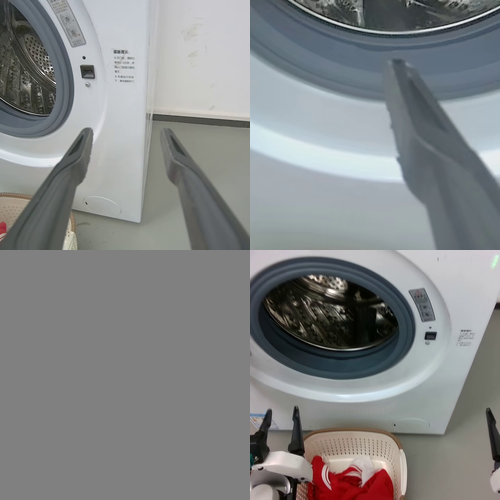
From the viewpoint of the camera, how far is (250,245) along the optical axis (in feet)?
1.662

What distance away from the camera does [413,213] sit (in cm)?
45.0

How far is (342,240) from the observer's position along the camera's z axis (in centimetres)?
49.1

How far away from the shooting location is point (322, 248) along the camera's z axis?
1.663 ft

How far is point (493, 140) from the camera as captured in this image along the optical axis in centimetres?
40.0

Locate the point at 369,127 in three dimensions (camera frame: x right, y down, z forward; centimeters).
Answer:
(-0.6, 0.2, 39.2)

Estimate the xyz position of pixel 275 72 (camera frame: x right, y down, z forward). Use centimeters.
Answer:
(-8.2, -4.3, 34.6)

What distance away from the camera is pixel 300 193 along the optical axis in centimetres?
42.9

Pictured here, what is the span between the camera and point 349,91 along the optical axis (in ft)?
1.175

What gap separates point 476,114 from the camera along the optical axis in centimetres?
38.1

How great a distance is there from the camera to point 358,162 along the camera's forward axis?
1.347 feet
